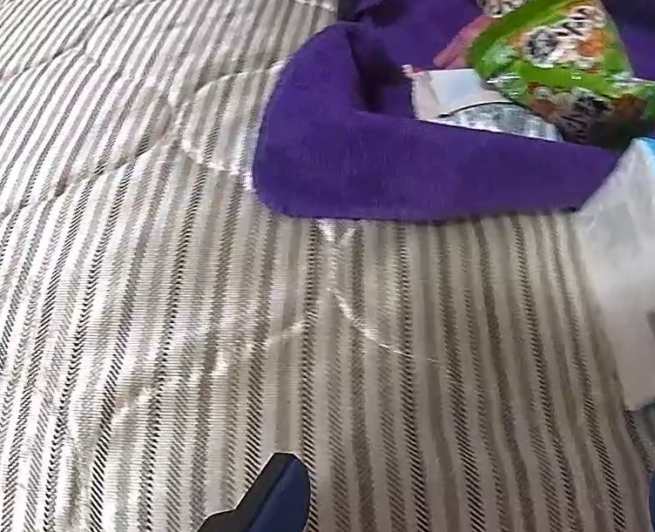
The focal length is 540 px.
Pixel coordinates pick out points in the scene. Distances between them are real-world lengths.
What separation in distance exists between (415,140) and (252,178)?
0.061 metres

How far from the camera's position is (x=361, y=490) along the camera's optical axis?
0.143 metres

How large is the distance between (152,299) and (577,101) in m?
0.167

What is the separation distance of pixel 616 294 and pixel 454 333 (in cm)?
6.2

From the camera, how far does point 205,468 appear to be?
0.145 m

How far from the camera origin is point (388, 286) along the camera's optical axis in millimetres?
184

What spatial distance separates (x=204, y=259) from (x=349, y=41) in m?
0.106

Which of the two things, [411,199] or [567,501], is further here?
[411,199]

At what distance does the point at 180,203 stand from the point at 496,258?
122 millimetres

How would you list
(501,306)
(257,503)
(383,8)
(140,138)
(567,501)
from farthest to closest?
(383,8) → (140,138) → (501,306) → (567,501) → (257,503)

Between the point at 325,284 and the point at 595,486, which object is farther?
the point at 325,284

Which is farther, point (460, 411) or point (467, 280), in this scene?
point (467, 280)

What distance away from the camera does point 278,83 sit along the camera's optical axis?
18.9cm

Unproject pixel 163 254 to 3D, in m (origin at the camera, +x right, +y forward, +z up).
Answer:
(-0.059, 0.185, 0.005)

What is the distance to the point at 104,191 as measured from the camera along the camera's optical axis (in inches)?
7.91

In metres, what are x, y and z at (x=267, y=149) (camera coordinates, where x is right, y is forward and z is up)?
(-0.023, 0.188, 0.041)

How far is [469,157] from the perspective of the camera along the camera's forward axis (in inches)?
7.06

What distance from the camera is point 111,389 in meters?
0.157

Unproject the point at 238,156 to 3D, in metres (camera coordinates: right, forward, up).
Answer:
(-0.038, 0.216, 0.045)

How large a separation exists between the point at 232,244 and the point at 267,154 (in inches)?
1.32

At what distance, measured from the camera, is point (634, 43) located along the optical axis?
304 mm

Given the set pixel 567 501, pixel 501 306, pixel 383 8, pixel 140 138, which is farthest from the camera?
pixel 383 8

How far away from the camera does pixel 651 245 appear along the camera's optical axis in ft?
0.502
